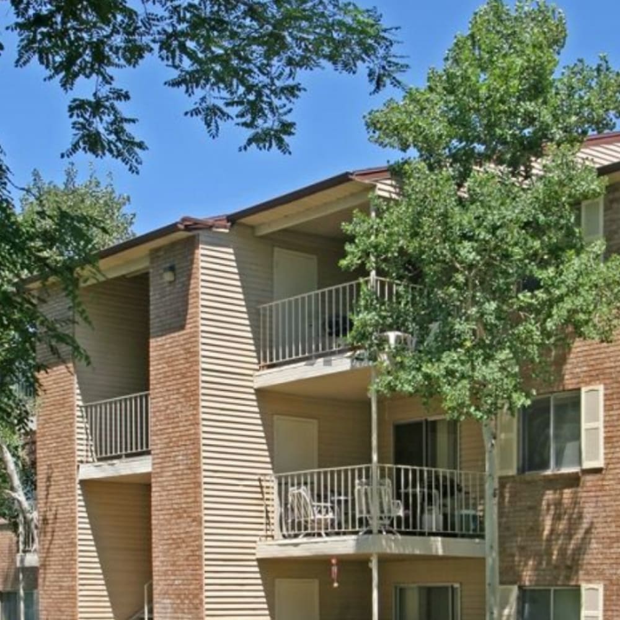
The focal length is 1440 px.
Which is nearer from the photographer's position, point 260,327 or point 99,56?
point 99,56

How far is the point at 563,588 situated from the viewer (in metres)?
20.1

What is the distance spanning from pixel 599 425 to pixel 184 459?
6666mm

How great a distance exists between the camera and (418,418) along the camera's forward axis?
23.3 metres

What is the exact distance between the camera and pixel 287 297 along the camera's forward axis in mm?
24141

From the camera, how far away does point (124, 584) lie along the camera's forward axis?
84.0 feet

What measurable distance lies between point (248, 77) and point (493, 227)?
361 inches

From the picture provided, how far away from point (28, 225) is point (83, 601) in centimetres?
1663

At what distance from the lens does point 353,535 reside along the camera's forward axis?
20.8m

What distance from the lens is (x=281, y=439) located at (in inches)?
928

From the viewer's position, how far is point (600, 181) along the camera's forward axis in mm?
17938

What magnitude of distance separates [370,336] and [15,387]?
464cm

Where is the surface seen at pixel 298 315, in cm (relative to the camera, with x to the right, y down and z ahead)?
(-19, 10, 2377)

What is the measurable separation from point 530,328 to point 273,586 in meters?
7.46

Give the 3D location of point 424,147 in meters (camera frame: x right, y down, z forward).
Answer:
(1.47, -2.09, 18.50)

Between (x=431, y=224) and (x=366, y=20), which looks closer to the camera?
(x=366, y=20)

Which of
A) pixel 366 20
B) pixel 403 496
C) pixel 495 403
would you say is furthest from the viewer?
pixel 403 496

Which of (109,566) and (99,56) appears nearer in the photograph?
(99,56)

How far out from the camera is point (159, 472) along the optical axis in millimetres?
23219

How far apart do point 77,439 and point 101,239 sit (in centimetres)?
1494

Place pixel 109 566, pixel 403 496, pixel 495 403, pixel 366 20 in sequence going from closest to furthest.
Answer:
pixel 366 20, pixel 495 403, pixel 403 496, pixel 109 566

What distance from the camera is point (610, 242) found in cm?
2014

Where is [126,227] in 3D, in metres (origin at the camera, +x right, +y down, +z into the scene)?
(-5.64, -2.55, 44.38)
